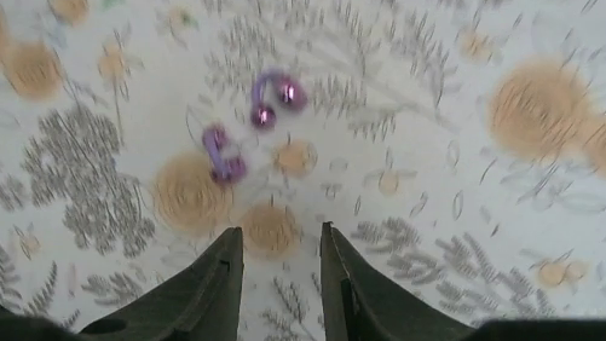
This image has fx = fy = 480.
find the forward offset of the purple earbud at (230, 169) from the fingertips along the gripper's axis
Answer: 7.3 cm
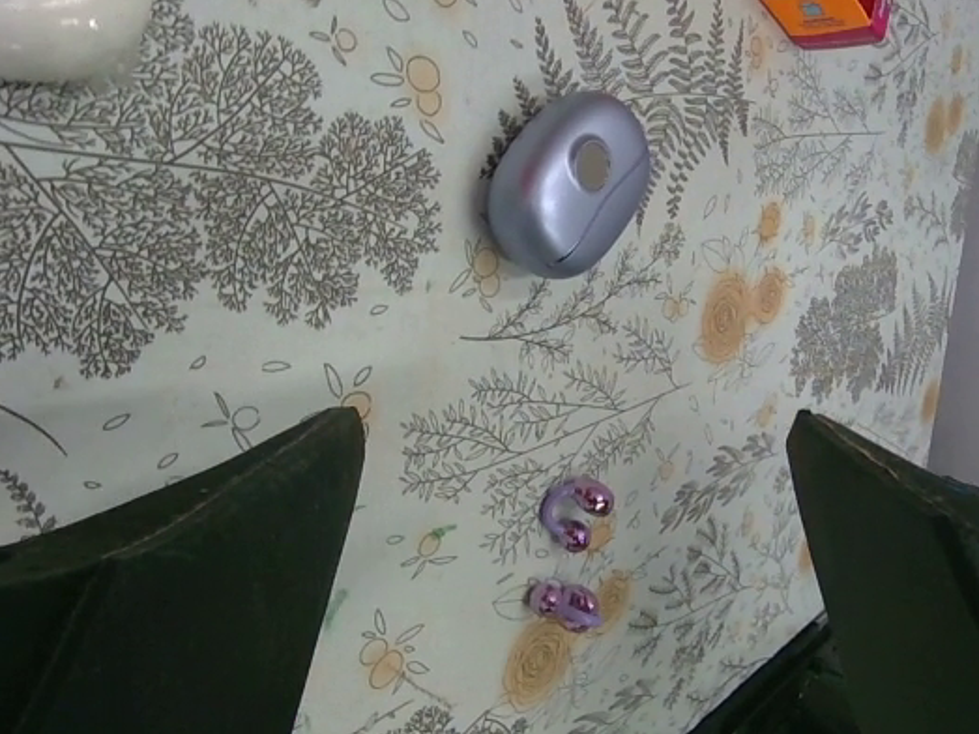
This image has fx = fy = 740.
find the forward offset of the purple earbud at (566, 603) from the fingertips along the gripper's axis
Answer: 2.0 cm
